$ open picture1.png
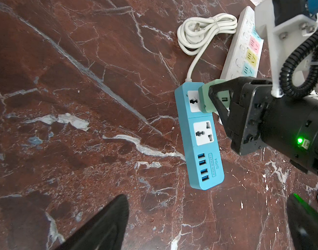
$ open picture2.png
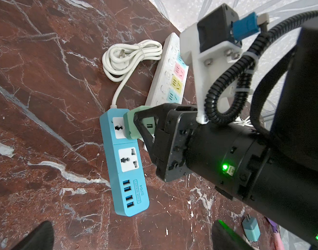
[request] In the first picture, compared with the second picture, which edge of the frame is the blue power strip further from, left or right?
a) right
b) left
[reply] b
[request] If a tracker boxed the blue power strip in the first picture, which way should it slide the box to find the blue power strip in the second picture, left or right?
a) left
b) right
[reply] a
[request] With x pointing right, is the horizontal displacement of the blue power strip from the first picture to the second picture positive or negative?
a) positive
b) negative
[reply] b
